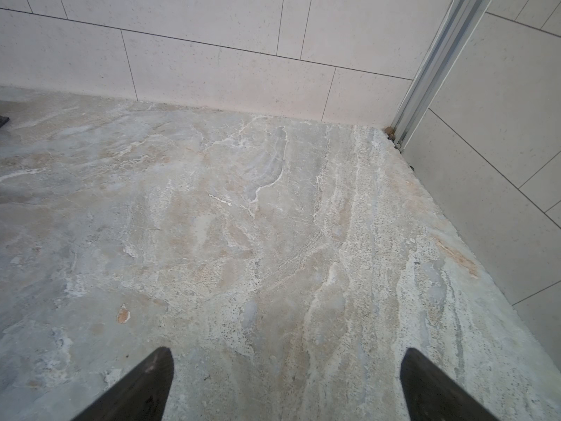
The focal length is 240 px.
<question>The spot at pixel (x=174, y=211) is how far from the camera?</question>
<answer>23.9 cm</answer>
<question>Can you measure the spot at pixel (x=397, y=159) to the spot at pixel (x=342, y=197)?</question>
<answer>15.9 cm</answer>
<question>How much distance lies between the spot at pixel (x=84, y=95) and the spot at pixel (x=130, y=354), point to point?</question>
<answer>38.3 cm</answer>
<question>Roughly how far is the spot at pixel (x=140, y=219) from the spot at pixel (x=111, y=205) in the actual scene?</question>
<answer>3.4 cm</answer>
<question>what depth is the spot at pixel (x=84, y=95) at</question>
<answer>36.7 cm</answer>
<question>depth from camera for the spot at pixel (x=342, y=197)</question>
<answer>29.0 cm</answer>
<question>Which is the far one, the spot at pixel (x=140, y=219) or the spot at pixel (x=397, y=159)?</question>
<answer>the spot at pixel (x=397, y=159)</answer>
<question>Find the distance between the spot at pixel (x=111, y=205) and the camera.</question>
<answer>23.4 cm</answer>
